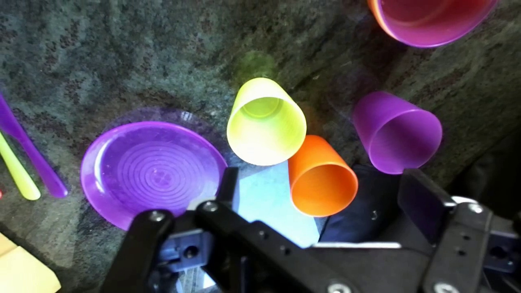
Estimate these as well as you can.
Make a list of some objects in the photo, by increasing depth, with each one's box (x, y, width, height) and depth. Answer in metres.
1. purple plastic cup: [368, 0, 130, 47]; 0.311 m
2. purple plastic utensil: [0, 94, 68, 104]; 0.344 m
3. purple plastic cup: [352, 92, 90, 83]; 0.359 m
4. yellow plastic cup: [227, 78, 79, 88]; 0.361 m
5. orange plastic cup: [288, 135, 70, 82]; 0.377 m
6. purple plastic cup: [81, 122, 146, 108]; 0.388 m
7. yellow green plastic utensil: [0, 133, 41, 67]; 0.388 m
8. yellow sponge: [0, 234, 61, 59]; 0.427 m

